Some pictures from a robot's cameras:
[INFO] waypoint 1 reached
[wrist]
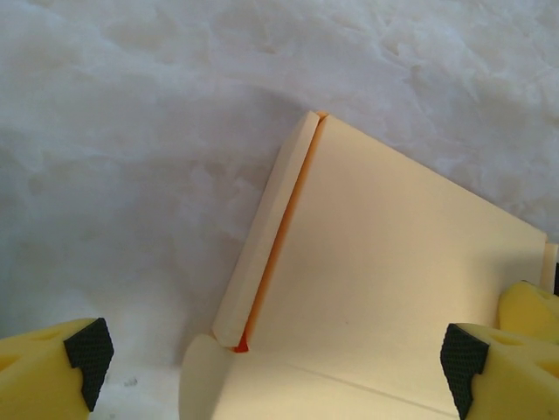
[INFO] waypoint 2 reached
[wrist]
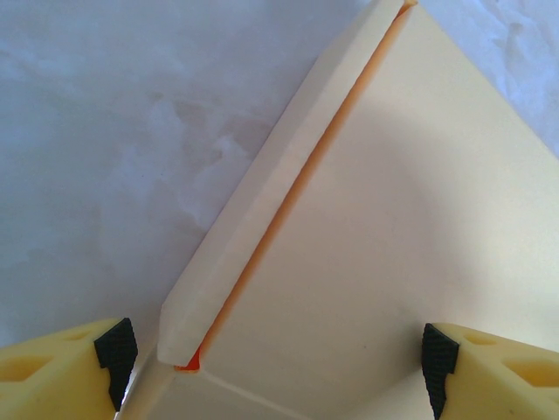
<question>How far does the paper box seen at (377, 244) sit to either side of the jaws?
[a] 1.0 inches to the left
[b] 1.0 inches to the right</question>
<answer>b</answer>
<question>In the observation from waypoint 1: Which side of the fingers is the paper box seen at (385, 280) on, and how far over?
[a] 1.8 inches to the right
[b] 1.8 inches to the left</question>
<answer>a</answer>
